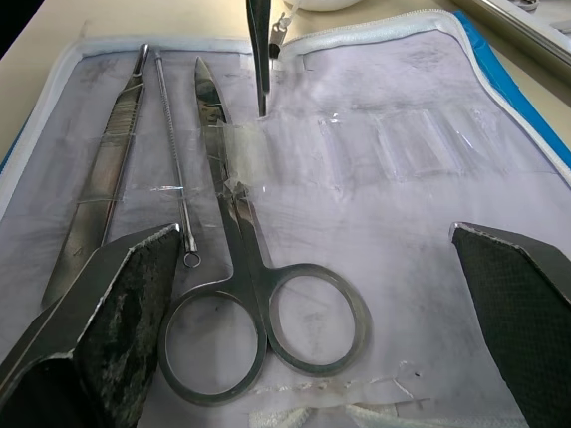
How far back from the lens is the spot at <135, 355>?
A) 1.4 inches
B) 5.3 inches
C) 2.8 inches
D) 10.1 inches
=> C
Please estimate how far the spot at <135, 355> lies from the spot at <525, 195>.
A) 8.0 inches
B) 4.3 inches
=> B
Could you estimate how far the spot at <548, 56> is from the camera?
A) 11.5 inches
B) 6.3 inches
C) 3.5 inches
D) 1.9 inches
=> B
